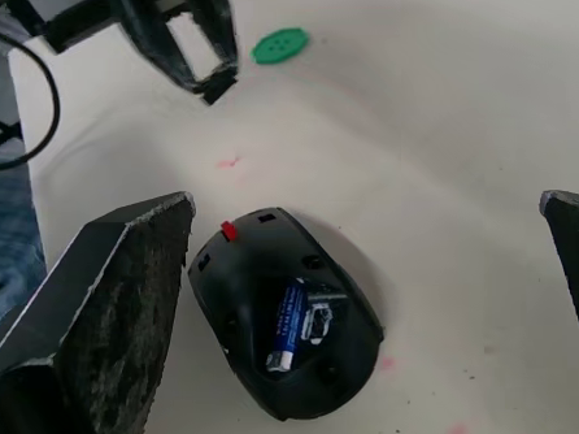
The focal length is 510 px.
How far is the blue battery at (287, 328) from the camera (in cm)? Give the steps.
Actual size: about 3.3 cm
Edge pixels: (278, 370), (297, 284)
Size in the image = sqrt((297 - 278)^2 + (370 - 284)^2) = 88 px
Depth = focal length * actual size / size in the image = 510 * 3.3 / 88 = 19.1 cm
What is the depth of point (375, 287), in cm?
22.5
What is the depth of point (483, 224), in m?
0.228
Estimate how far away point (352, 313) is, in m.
0.197
